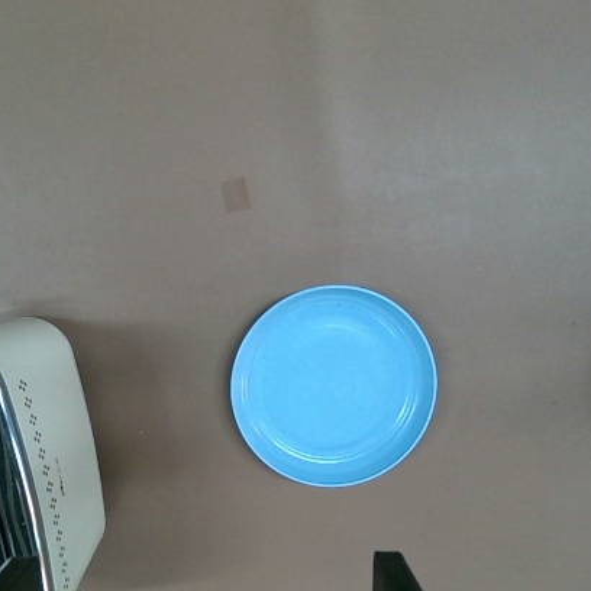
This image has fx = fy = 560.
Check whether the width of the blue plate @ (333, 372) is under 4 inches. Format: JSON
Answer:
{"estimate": false}
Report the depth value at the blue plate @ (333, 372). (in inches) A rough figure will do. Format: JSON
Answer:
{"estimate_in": 22}
